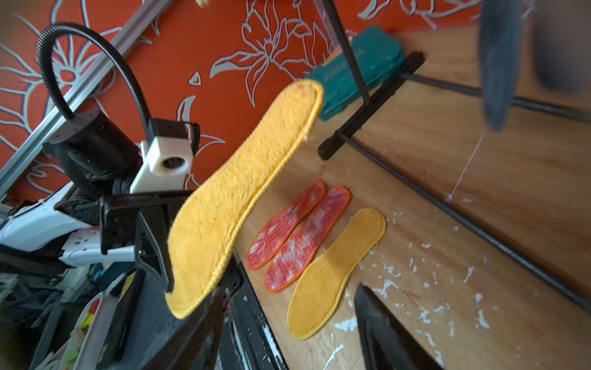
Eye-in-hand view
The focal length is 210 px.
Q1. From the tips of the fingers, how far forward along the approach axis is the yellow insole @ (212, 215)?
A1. 8.0 cm

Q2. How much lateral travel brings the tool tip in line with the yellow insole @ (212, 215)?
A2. 6.6 cm to the left

